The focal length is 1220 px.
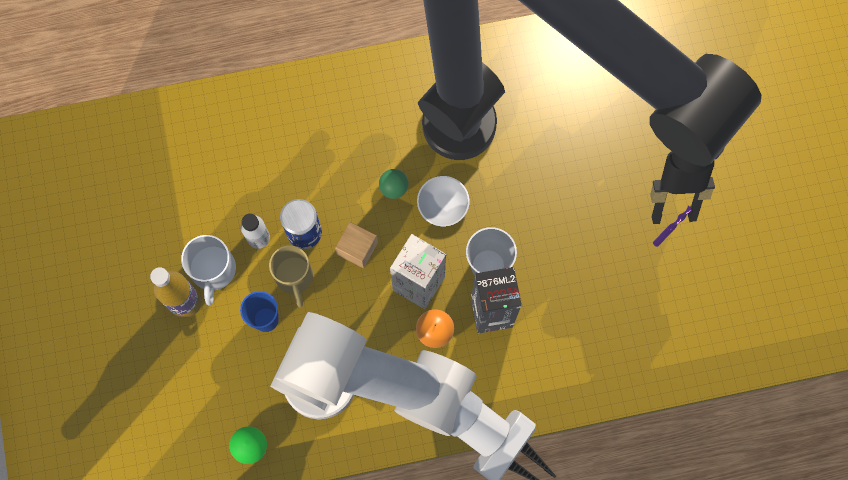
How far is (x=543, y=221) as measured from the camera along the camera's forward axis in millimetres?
2330

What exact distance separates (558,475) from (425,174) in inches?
38.30

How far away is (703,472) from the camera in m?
2.954

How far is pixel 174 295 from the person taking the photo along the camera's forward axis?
84.01 inches

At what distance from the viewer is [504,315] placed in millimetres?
2136

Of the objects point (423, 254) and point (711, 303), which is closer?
point (423, 254)

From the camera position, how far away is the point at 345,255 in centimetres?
227.7

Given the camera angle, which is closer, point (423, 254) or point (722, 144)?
point (722, 144)

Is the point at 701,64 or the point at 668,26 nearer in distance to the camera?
the point at 701,64

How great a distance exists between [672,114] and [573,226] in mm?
644

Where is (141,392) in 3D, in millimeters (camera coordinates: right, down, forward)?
(-520, 281, 2252)

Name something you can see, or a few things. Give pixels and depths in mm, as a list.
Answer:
- bottle [255, 231]: 2225 mm

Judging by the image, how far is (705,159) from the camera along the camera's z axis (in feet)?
5.692

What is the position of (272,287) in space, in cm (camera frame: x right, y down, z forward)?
(-28.5, 8.9, 229.9)

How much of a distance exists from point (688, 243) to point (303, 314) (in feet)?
2.425

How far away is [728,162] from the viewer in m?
2.358

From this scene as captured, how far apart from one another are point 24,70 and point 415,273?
1.592 metres

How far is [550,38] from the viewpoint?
242.1cm
